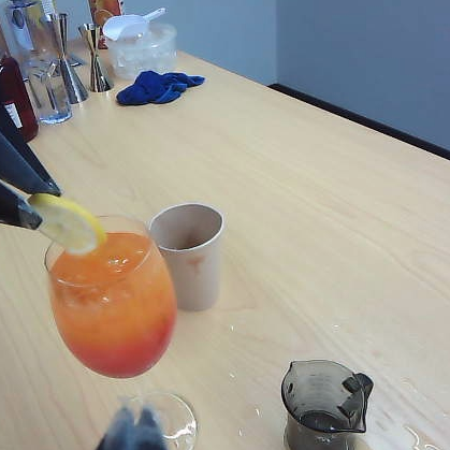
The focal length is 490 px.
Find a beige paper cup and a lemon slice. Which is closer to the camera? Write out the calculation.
Beige paper cup: pixel (185, 230), depth ≈ 51.4 cm
Lemon slice: pixel (68, 225), depth ≈ 29.2 cm
Comparison: 29.2 < 51.4
Answer: lemon slice
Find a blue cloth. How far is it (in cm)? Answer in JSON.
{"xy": [151, 87], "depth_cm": 96.3}
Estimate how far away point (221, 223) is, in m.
0.471
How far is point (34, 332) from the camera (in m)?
0.513
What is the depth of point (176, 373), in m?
0.451
